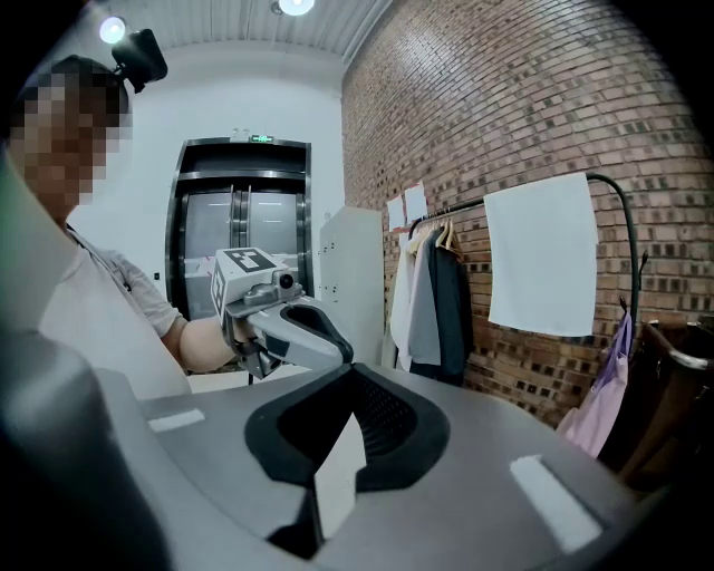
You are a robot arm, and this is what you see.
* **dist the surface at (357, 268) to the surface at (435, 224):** 0.85 metres.
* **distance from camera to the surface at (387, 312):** 1.71 metres.
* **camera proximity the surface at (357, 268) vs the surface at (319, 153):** The surface at (357, 268).
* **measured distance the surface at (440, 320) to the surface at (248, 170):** 2.84 metres.
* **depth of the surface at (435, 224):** 0.82 metres.
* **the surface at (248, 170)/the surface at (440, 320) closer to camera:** The surface at (440, 320).
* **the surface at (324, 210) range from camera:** 2.36 metres.
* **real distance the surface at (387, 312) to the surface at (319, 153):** 2.58 metres.
